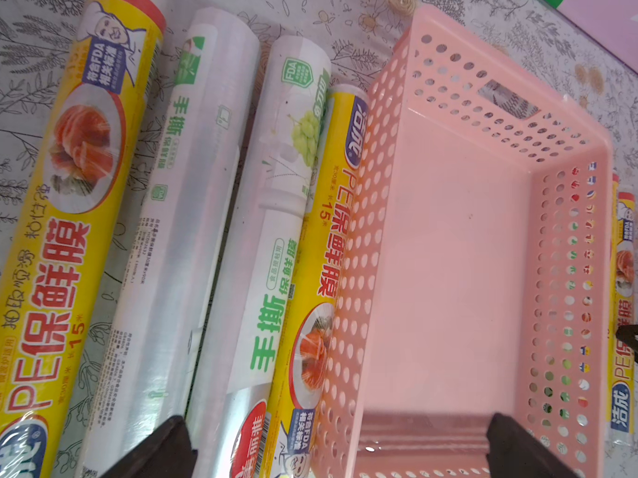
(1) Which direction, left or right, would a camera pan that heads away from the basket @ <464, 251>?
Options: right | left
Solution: left
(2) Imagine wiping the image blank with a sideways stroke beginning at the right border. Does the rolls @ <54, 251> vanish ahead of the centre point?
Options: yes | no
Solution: no
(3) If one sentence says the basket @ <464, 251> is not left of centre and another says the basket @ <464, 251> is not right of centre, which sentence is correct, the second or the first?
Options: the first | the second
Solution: the first
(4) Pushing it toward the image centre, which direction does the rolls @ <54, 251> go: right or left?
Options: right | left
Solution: right
